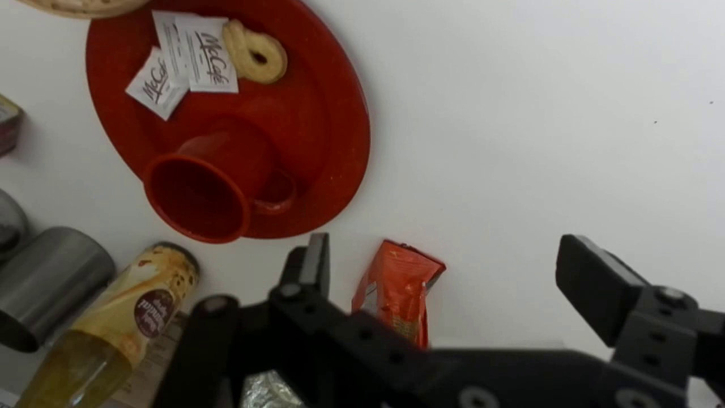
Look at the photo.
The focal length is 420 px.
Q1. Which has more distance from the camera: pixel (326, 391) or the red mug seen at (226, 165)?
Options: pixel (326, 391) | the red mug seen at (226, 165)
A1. the red mug seen at (226, 165)

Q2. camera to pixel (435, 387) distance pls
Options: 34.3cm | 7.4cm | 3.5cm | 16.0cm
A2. 7.4cm

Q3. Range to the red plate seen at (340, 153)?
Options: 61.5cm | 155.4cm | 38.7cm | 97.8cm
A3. 38.7cm

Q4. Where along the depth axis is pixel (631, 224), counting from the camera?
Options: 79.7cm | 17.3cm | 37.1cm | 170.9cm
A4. 37.1cm

